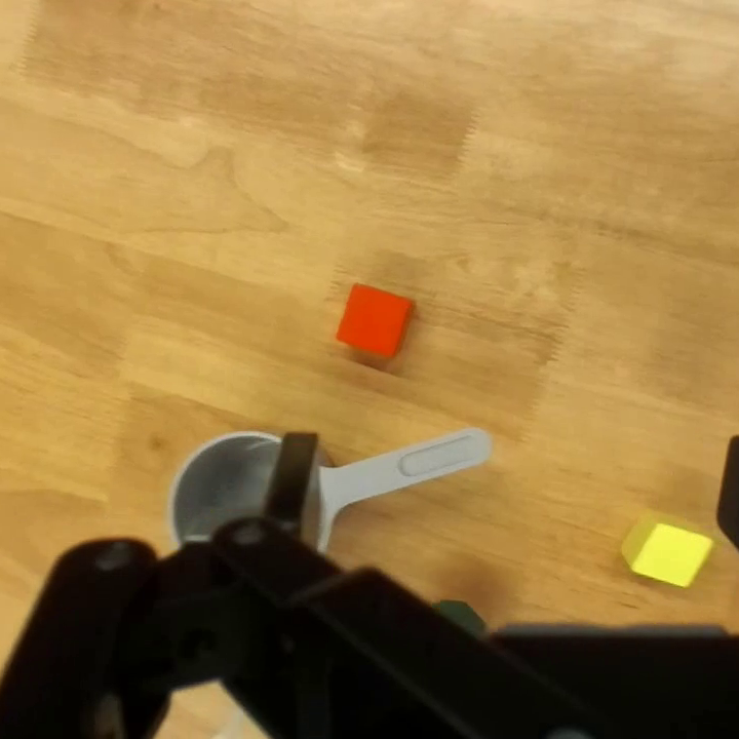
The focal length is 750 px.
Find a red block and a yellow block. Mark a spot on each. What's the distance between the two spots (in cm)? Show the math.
Red block: pixel (375, 320), depth ≈ 40.1 cm
Yellow block: pixel (671, 555), depth ≈ 38.1 cm
Gap in the image plane ≈ 19.3 cm
Depth gap = 40.1 - 38.1 = 2.0 cm
Straight-line distance = sqrt(gap in the image plane^2 + depth gap^2) = sqrt(19.3^2 + 2.0^2) = 19.4 cm
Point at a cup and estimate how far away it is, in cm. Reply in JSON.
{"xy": [221, 492], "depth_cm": 44.1}
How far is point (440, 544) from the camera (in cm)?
43.2
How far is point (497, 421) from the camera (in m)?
0.424
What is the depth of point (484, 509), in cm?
42.8
